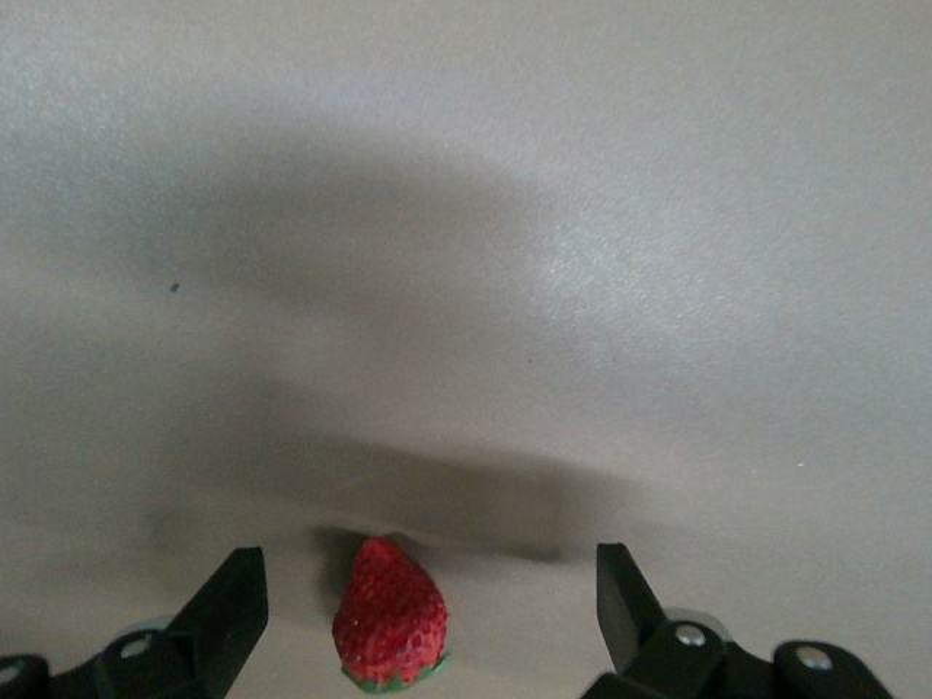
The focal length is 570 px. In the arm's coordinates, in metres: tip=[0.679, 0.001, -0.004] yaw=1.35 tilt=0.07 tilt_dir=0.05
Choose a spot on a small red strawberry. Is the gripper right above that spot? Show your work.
Small red strawberry: at (389, 622)
Going straight down, the gripper lands at: (432, 556)
Gap right in the picture ≈ -0.011 m
Gap up in the picture ≈ -0.007 m
Picture right, in the arm's axes = (cos(yaw), sin(yaw)) = (cos(1.35), sin(1.35)) = (0.219, 0.976)
Picture up, in the arm's axes = (-sin(yaw), cos(yaw)) = (-0.976, 0.219)
Move = gap right · picture right + gap up · picture up = -0.011 · (0.219, 0.976) + (-0.007) · (-0.976, 0.219) = (0.004, -0.012) m
Target = tip + move = (0.679, 0.001) + (0.004, -0.012) = (0.683, -0.011) m
Length of the move = √(0.004² + (-0.012)²) = 0.013 m
Lined up (within 0.02 m)? 0.013 < 0.02, so yes
